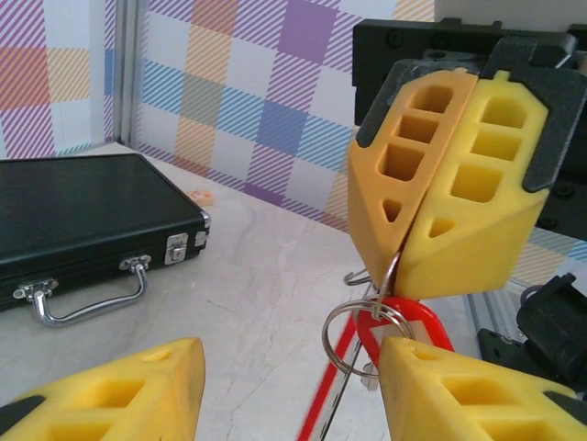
<question>I need to know whether the black case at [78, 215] is less than 200 mm from the hand's fingertips. True or false?</question>
<answer>false</answer>
